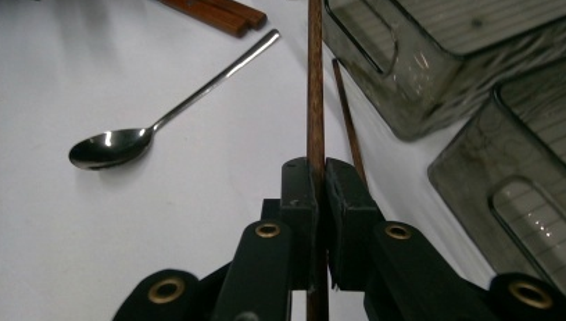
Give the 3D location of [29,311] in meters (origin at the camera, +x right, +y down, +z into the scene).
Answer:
(-0.137, 0.082, 0.164)

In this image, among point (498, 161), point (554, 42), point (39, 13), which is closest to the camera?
point (498, 161)

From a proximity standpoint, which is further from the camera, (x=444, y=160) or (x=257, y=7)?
(x=257, y=7)

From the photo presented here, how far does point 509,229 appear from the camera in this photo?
0.463 ft

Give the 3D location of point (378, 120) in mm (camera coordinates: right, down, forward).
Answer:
(67, -28, 212)

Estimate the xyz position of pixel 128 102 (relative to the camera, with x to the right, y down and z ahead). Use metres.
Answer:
(-0.120, -0.045, 0.234)

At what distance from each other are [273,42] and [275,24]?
0.02 metres

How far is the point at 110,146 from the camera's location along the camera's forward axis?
201mm

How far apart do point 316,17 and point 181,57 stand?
0.14 m

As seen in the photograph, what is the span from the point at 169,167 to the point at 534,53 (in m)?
0.23

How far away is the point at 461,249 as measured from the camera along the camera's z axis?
0.17 m

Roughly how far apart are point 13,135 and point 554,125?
387 mm

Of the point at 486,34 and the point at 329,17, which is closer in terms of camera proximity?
the point at 329,17

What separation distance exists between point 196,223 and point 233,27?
16.6cm

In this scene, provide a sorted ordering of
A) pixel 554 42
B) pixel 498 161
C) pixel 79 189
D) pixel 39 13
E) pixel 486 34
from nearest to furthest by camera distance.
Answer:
1. pixel 498 161
2. pixel 554 42
3. pixel 79 189
4. pixel 486 34
5. pixel 39 13

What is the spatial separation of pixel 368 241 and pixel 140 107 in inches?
8.39

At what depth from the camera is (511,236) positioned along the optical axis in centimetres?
14.1

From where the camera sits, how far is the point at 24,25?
288 millimetres

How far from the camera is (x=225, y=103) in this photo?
22.8 centimetres

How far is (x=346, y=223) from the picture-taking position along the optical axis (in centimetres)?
7.3

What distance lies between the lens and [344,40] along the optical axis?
0.713 ft

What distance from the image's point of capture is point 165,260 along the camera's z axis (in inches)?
6.85
